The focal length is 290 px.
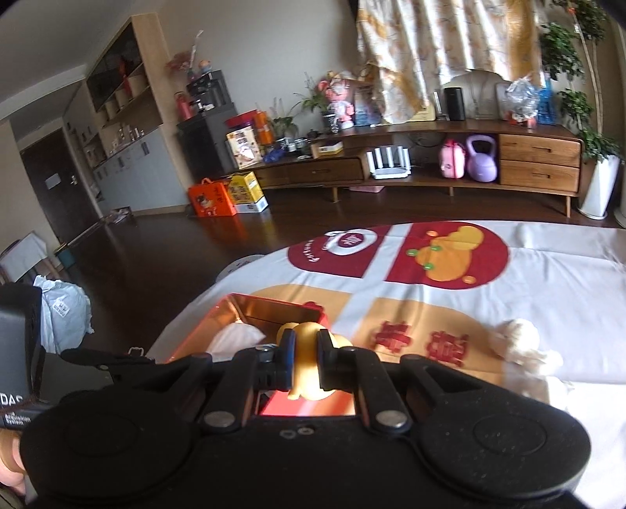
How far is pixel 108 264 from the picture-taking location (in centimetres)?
252.9

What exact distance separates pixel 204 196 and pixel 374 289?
227.4 centimetres

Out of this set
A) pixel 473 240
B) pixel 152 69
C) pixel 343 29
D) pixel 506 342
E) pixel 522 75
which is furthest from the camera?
pixel 152 69

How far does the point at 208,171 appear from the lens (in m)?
2.39

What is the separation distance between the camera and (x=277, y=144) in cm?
218.9

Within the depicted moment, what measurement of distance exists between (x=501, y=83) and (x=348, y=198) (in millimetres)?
1349

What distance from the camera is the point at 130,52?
2018 millimetres

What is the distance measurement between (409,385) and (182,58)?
293.8 cm

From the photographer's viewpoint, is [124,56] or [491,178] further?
[124,56]

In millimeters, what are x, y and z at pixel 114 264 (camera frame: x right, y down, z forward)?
(-1911, -24, 2441)

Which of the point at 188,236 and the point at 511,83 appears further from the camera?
the point at 188,236

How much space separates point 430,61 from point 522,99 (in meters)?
0.58

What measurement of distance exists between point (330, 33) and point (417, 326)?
2.01m

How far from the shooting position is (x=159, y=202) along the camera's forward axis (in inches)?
122.88

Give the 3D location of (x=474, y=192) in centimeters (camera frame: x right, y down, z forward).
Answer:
(105.9, -47.3, 158.6)

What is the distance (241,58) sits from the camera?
1.91 metres

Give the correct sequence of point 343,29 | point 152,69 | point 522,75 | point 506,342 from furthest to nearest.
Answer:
point 152,69 > point 343,29 > point 522,75 > point 506,342

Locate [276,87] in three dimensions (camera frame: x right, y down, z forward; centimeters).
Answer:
(-24.1, -140.7, 196.4)

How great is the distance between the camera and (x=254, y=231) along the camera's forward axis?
202.8 centimetres

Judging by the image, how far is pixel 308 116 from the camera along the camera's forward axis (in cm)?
200.5

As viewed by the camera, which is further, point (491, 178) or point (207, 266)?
point (207, 266)

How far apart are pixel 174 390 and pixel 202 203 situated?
2634mm

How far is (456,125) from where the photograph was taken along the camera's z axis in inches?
54.40
